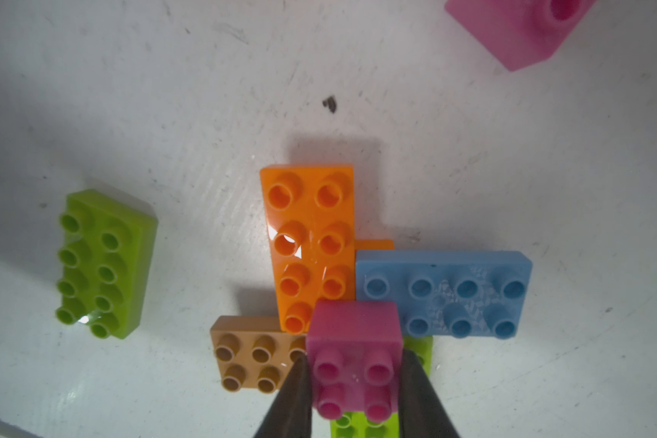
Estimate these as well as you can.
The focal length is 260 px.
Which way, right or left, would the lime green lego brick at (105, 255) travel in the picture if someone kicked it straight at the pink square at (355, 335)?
Right.
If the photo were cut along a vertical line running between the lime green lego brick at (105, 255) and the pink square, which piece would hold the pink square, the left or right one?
Right.
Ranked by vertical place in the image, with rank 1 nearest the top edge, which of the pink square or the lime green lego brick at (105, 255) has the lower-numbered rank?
The lime green lego brick.
